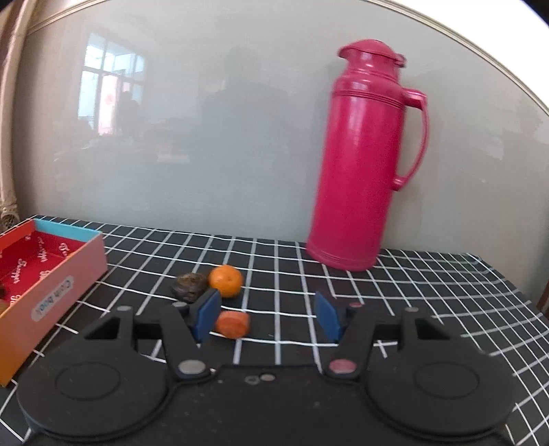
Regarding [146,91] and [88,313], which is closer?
[88,313]

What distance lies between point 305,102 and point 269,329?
376mm

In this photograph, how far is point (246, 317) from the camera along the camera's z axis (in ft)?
0.783

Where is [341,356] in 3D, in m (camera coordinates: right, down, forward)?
(0.020, 0.033, 0.061)

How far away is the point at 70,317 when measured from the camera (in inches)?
8.21

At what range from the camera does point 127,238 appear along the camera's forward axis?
404 mm

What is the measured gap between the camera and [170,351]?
0.201 ft

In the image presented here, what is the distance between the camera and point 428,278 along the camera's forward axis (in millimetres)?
390

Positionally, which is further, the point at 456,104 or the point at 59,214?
the point at 59,214

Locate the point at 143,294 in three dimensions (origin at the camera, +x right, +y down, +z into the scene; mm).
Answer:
(-151, 74, 278)

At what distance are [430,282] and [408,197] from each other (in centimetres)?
19.0

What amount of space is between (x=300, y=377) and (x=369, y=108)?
14.40 inches

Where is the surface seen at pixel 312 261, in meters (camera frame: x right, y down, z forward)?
(0.073, 0.045, 0.416)

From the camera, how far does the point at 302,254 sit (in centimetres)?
43.6

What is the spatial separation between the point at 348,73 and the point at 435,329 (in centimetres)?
38.4

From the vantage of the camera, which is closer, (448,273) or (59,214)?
(448,273)

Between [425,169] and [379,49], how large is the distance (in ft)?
0.897

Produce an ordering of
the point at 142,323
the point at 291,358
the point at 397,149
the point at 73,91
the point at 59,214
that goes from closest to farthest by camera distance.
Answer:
the point at 142,323, the point at 291,358, the point at 397,149, the point at 73,91, the point at 59,214

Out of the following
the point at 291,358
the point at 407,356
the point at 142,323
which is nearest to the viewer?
the point at 407,356

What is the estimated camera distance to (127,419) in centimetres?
3.5

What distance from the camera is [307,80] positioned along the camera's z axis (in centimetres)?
39.8

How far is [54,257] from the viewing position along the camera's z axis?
29.5 cm

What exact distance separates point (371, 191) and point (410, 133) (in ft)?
0.661
